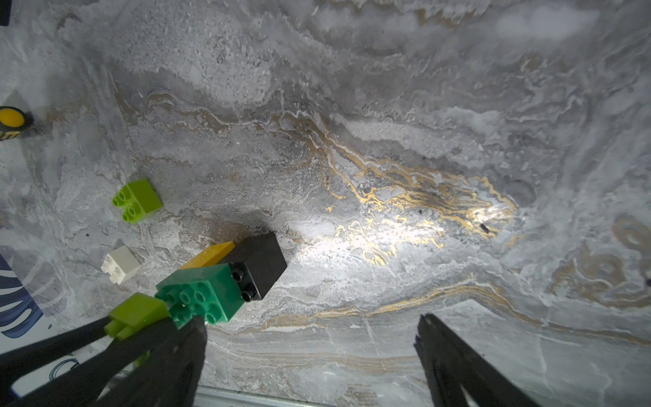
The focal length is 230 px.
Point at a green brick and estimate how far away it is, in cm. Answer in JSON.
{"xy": [136, 199], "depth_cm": 21.3}
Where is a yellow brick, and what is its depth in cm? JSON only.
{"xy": [206, 259], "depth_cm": 18.8}
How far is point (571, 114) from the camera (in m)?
0.102
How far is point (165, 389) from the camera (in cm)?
7.1
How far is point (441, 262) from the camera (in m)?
0.145
